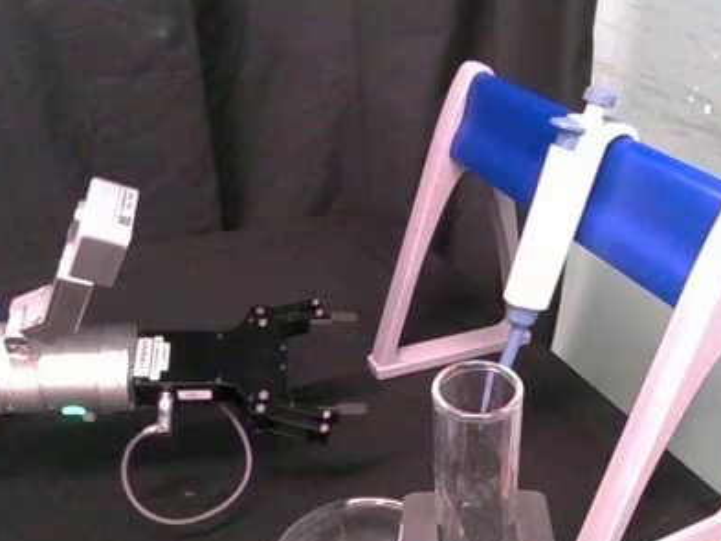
How far back from the lens is pixel 593,13?
A) 88.4 centimetres
B) 46.6 centimetres
A

Do you think pixel 263,376 or the test tube at pixel 474,492 is closer to the camera?
A) the test tube at pixel 474,492
B) pixel 263,376
A

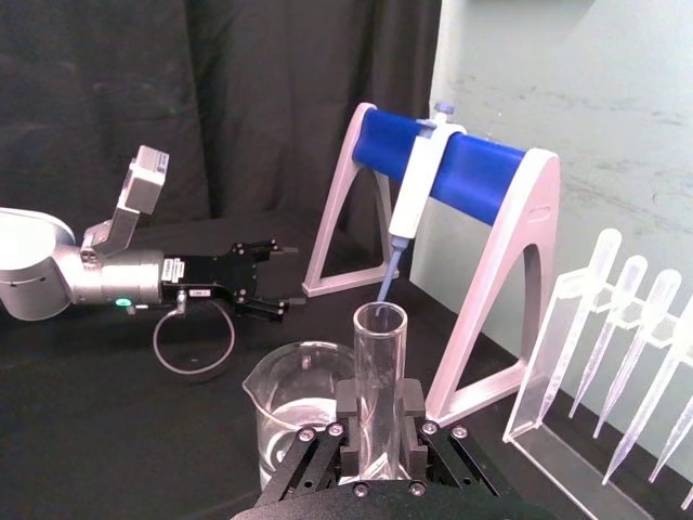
How far back from the lens is pixel 126,467?
A) 37.0 centimetres
B) 24.5 centimetres
C) 84.3 centimetres
D) 55.8 centimetres
A

Do you think pixel 461,342 or the tube at pixel 376,378 is closer to the camera?
A) pixel 461,342
B) the tube at pixel 376,378
B

